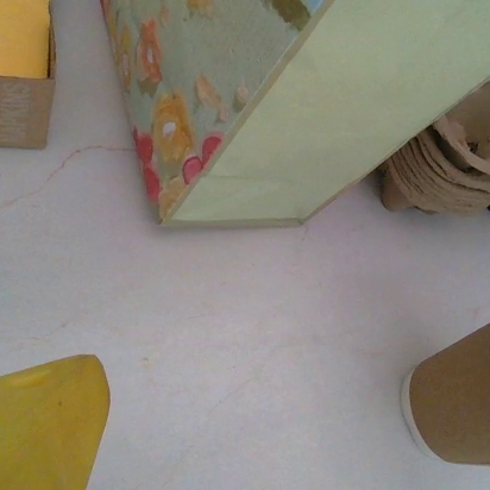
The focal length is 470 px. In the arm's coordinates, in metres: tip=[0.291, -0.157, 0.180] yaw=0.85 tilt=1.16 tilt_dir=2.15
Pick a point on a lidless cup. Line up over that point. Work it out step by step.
Lidless cup: at (458, 404)
Where the gripper would land: (119, 471)
Offset right in the picture ≈ 0.165 m
Offset up in the picture ≈ 0.035 m
Picture right, in the arm's axes = (cos(yaw), sin(yaw)) = (cos(0.85), sin(0.85)) = (0.660, 0.751)
Picture up, in the arm's axes = (-sin(yaw), cos(yaw)) = (-0.751, 0.660)
Move = offset right · picture right + offset up · picture up = 0.165 · (0.660, 0.751) + 0.035 · (-0.751, 0.660) = (0.083, 0.147) m
Goal = tip + move = (0.291, -0.157) + (0.083, 0.147) = (0.374, -0.010) m
Length of the move = √(0.083² + 0.147²) = 0.169 m
Lined up before moving (within 0.02 m)? 0.169 ≥ 0.02, so no
